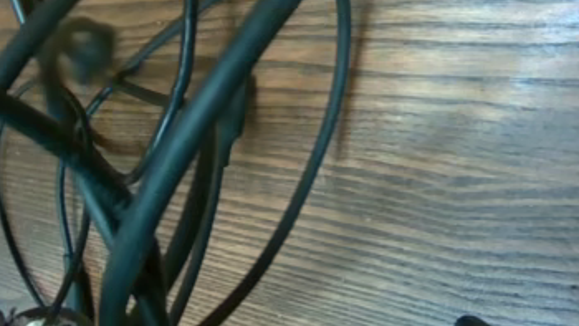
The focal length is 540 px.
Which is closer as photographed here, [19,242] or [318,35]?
[318,35]

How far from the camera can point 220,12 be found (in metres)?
0.198

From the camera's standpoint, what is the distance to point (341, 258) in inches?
7.57

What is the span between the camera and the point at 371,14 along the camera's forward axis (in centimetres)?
17.0

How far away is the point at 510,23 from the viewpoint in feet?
0.498

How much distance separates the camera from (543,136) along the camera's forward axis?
15.3 cm

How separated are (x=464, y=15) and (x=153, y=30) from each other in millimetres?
122

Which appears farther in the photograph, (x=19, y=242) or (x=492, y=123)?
(x=19, y=242)

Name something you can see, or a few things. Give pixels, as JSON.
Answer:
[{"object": "thin black flexible cables", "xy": [129, 247]}]

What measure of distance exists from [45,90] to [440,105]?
7.46 inches

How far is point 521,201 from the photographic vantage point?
159mm

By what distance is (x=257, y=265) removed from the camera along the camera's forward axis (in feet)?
0.671

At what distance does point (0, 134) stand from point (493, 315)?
0.258 metres

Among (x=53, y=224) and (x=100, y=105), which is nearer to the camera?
(x=100, y=105)

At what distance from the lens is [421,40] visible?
0.164 meters

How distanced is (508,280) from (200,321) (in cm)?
11.7

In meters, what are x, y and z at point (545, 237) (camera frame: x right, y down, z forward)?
(0.071, 0.021, 0.158)

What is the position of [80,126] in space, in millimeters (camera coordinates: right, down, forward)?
(-99, -17, 245)
